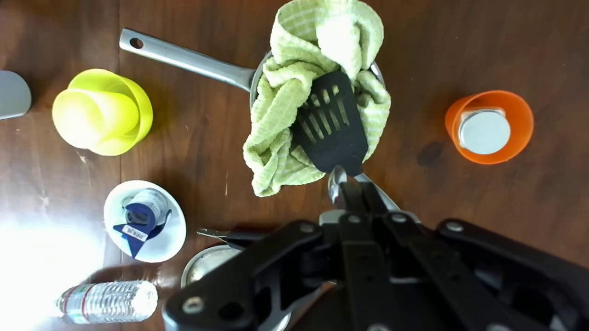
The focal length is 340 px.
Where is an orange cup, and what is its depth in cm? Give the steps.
Pixel: (521, 137)
Opposite edges: (482, 92), (498, 163)
Size in pixels = sqrt((498 - 482)**2 + (163 - 92)**2) = 73 px
Physical size ~ 7.8 cm
Distance from the camera = focal length * physical size / size in pixels = 340 * 7.8 / 73 = 36.3 cm
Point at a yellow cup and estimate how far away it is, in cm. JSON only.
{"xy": [112, 115], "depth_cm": 44.1}
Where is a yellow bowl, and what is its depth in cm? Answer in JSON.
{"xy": [141, 103], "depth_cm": 46.7}
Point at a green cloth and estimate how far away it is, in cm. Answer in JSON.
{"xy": [290, 120], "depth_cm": 36.8}
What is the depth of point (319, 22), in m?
0.344
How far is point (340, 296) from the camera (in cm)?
8.9
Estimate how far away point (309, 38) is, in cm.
35.9
